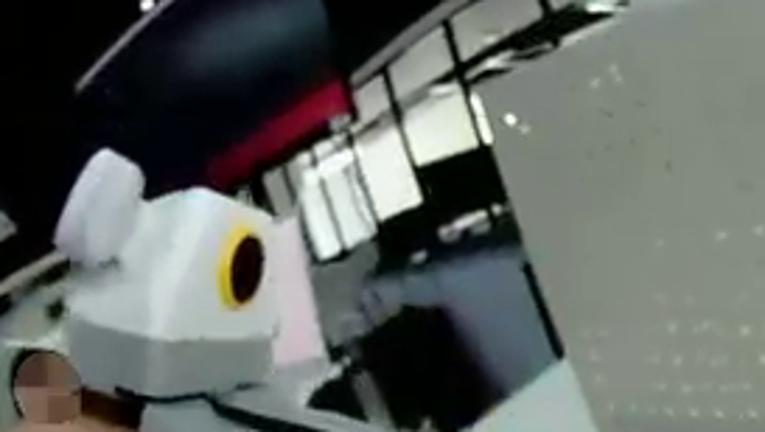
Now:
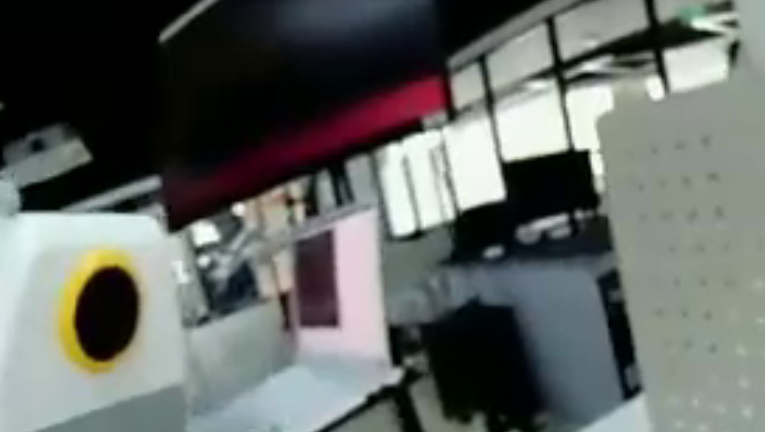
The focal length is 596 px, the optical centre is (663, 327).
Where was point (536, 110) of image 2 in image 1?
[443, 114]
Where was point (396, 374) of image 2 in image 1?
[340, 370]
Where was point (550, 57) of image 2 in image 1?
[450, 59]
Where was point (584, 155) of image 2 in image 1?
[491, 147]
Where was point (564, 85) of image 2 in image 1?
[467, 86]
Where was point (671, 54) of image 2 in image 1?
[567, 40]
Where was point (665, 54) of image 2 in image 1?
[562, 41]
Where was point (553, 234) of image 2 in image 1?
[474, 231]
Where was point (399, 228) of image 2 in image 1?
[324, 251]
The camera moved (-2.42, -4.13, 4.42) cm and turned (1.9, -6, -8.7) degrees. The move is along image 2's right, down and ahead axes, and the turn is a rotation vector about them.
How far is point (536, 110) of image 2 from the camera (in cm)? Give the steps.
Same point in image 1: (443, 114)
Lens distortion: too large to triangulate
Estimated depth: about 474.8 cm
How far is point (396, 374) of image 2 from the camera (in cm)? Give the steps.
Same point in image 1: (340, 370)
Lens distortion: too large to triangulate
Estimated depth: about 76.1 cm
